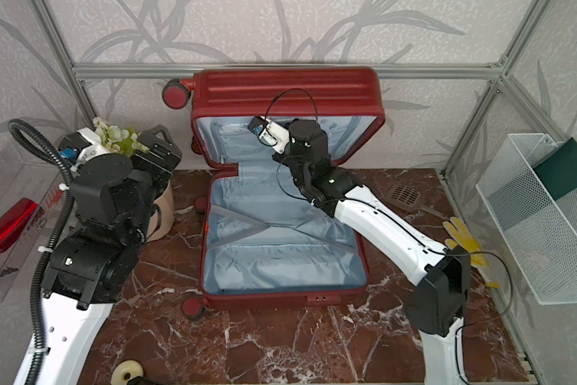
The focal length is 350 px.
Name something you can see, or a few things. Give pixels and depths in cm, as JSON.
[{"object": "red hard-shell suitcase", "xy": [263, 232], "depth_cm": 95.3}, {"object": "yellow rubber glove", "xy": [462, 238], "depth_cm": 105.4}, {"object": "beige flower pot", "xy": [161, 216], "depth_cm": 54.1}, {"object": "dark green card", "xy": [563, 170], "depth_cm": 74.4}]
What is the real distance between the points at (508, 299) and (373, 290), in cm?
39.1
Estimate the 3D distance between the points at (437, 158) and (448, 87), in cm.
29.0
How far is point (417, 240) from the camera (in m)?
0.532
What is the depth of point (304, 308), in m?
0.912
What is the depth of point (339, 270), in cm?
95.4
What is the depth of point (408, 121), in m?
1.129
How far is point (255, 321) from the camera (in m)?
0.890
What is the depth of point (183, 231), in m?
1.073
